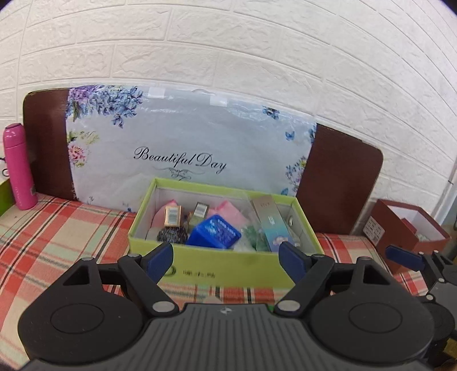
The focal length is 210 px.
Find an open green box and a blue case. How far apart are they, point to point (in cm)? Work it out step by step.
Open green box: pixel (226, 272), depth ~ 28.8 cm
Blue case: pixel (214, 233), depth ~ 28.5 cm
Gap in the image plane ~ 6.2 cm
Depth gap = 28.8 - 28.5 = 0.3 cm
Straight-line distance = sqrt(gap in the image plane**2 + depth gap**2) = sqrt(6.2**2 + 0.3**2) = 6.2 cm
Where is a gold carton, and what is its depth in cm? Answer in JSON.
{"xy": [173, 215], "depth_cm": 30.8}
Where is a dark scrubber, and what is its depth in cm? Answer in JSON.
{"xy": [171, 236], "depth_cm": 29.9}
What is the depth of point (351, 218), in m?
0.474
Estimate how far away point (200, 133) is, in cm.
35.8
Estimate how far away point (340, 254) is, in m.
0.413
